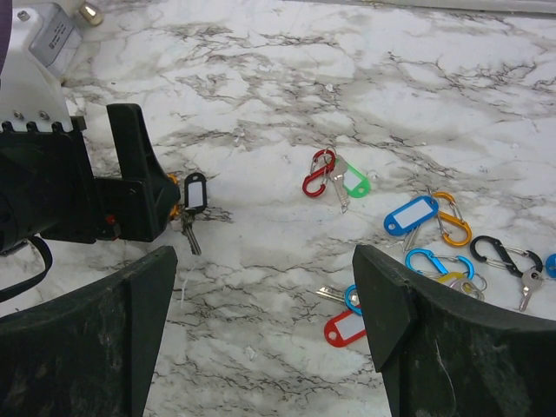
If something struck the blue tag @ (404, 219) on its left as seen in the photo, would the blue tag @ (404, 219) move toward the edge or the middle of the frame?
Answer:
The edge.
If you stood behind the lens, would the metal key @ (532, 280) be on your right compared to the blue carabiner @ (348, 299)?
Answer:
Yes.
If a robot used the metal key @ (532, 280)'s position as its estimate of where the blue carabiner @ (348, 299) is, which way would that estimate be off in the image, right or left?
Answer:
Right.
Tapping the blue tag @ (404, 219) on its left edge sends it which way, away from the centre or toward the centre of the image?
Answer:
Away from the centre.
